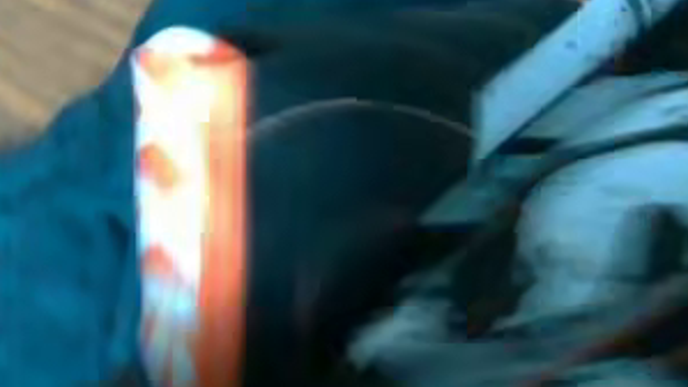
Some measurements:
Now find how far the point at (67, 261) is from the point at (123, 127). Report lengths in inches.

around 1.7 inches

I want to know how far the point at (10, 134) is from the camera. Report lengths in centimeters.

around 25.8 centimeters

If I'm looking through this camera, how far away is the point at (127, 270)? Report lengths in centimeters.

around 20.0 centimeters

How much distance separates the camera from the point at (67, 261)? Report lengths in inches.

around 8.5 inches

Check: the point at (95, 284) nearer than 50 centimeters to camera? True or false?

true

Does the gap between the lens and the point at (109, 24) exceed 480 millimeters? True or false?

false

